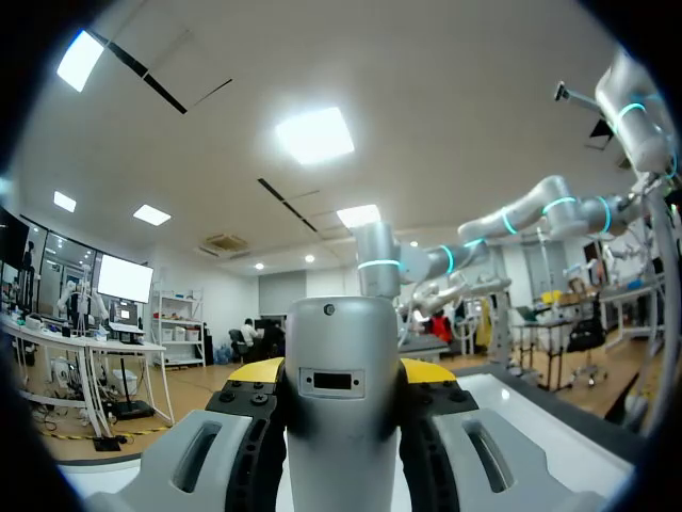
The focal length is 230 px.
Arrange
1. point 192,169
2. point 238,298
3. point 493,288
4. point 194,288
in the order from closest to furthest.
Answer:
point 493,288
point 192,169
point 194,288
point 238,298

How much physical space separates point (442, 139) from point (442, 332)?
336.0cm

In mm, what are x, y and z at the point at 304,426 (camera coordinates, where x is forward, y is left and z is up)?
(71, 17, -64)

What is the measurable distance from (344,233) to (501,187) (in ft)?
9.351

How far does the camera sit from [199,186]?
232.9 cm

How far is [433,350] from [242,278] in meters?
5.434

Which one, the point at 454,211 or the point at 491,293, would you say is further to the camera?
the point at 454,211

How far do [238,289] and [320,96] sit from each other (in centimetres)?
517.5

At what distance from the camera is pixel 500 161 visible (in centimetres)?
214.9

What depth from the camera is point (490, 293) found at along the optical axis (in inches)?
71.67

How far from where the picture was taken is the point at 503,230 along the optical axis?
63.9 centimetres

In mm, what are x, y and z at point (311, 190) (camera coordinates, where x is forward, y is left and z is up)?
(2818, 452, 959)

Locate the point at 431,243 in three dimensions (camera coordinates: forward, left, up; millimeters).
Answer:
(4621, -1823, 435)

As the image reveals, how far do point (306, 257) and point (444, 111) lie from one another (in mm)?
4087

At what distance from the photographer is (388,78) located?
131.3 cm

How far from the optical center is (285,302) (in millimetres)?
5567

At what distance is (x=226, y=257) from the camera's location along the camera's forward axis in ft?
15.796

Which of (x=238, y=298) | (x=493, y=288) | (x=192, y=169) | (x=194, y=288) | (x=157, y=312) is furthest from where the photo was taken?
(x=238, y=298)

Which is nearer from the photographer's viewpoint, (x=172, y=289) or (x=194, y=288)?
(x=172, y=289)

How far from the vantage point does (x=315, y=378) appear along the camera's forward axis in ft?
0.249

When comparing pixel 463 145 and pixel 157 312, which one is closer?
pixel 463 145

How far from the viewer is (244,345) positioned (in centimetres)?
447.4

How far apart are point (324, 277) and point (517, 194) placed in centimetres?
457.4
